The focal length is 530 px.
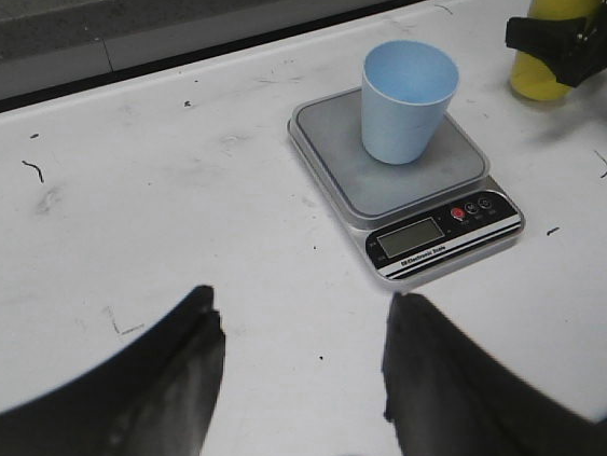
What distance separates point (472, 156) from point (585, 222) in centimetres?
12.0

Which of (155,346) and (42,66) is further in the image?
(42,66)

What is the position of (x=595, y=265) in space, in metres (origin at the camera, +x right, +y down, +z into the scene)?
(0.248, 0.032, 0.450)

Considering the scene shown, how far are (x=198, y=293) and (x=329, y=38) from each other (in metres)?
0.56

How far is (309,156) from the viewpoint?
1.543ft

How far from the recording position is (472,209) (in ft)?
1.48

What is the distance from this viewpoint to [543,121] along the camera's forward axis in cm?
54.9

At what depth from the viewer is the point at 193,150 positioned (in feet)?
1.67

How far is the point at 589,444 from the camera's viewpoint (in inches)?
2.66

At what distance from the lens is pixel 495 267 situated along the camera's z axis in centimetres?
44.5

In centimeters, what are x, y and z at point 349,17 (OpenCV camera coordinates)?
(5.7, -26.0, 64.4)

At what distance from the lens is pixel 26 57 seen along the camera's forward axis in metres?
0.49

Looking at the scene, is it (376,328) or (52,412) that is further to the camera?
(376,328)

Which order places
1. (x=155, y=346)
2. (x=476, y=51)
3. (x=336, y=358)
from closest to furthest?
(x=155, y=346) < (x=336, y=358) < (x=476, y=51)

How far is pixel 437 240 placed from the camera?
43.3cm

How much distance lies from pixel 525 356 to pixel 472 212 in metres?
0.12

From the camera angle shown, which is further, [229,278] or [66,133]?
[66,133]

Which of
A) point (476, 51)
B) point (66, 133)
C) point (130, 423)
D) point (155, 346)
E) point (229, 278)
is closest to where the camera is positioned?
point (130, 423)

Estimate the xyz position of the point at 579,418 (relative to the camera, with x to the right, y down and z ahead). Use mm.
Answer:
(38, 26, 73)

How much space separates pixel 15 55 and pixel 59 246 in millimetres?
190

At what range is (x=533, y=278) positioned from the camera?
0.44m

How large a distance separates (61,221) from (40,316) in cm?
8.8

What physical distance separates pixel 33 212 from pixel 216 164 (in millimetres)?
160
